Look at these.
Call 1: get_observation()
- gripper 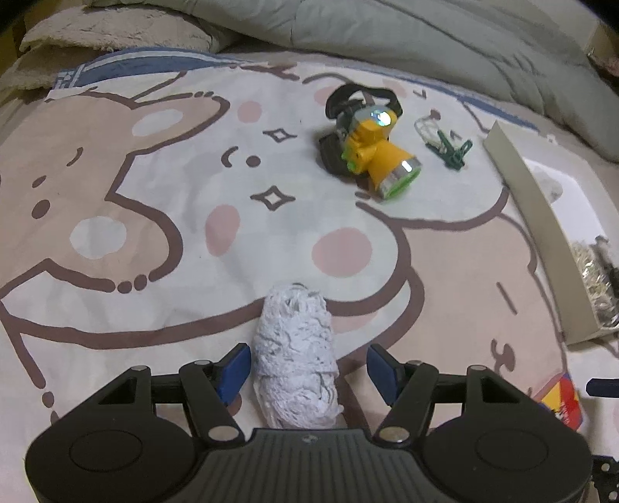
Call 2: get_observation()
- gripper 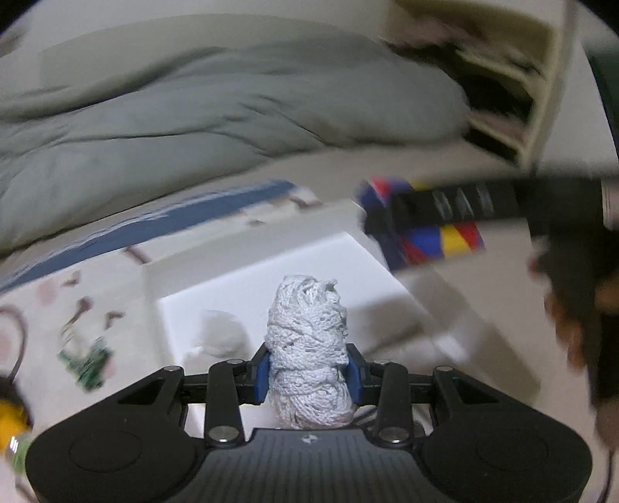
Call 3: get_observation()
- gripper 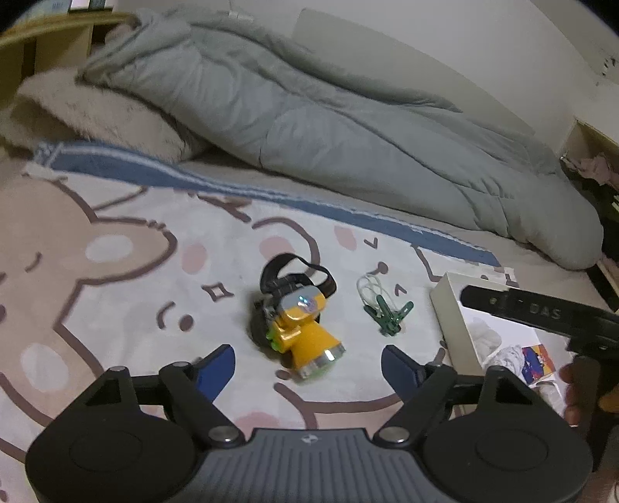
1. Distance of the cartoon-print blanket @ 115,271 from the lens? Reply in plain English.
About 27.2 cm.
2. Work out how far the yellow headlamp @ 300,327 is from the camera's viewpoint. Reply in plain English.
The camera is 25.7 cm from the yellow headlamp @ 300,327.
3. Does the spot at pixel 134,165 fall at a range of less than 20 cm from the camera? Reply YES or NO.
NO
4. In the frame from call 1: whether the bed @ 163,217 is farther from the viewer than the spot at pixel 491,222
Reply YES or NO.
NO
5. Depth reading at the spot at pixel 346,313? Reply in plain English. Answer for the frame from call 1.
Estimated at 19.2 cm.
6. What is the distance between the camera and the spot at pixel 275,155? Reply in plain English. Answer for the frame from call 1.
That's 26.3 cm.
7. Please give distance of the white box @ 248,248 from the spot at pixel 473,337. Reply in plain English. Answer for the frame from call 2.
It comes to 25.5 cm.
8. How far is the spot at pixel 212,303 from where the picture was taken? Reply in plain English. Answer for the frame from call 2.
Close to 28.7 cm.
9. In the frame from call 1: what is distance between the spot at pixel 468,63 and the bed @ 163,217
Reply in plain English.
Estimated: 66.3 cm.
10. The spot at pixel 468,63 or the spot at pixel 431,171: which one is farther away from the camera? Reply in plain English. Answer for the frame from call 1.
The spot at pixel 468,63 is farther.
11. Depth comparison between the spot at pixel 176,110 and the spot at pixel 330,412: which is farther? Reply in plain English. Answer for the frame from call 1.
It's the spot at pixel 176,110.
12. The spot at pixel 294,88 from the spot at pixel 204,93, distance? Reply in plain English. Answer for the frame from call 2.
Just about 20.0 cm.
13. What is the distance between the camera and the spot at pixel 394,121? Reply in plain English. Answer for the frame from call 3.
I'd say 57.8 cm.
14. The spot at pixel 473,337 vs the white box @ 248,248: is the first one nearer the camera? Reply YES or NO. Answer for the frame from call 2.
YES
